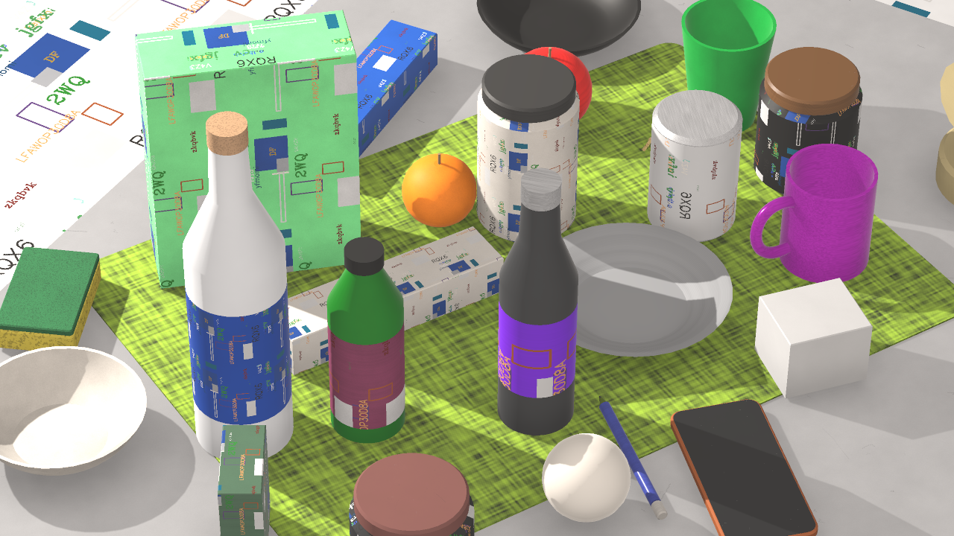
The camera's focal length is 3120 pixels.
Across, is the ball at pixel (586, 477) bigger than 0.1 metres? no
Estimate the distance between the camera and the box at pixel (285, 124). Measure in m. ~2.47 metres
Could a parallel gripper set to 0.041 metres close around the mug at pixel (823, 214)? no
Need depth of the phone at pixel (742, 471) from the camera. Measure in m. ~2.38 metres
